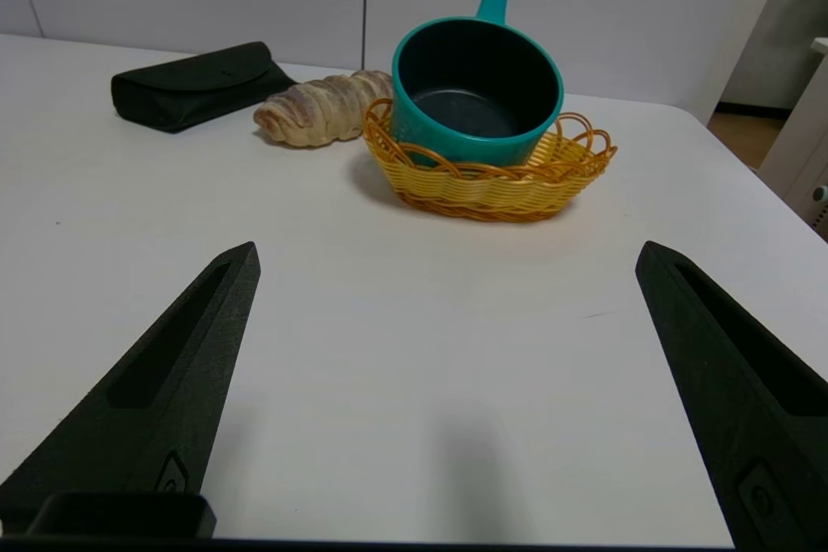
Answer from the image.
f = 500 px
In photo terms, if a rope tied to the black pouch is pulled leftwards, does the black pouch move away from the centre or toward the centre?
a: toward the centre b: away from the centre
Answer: b
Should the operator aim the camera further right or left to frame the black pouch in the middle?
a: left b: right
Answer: a
